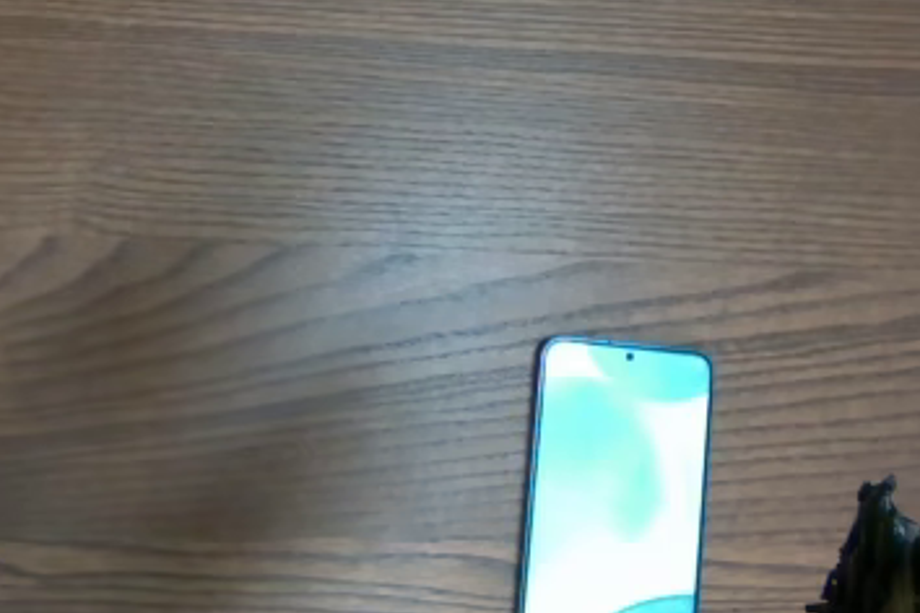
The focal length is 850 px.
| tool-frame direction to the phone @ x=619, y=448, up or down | down |
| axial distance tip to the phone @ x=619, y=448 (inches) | 8 |
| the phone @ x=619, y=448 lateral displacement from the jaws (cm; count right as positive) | +10 |
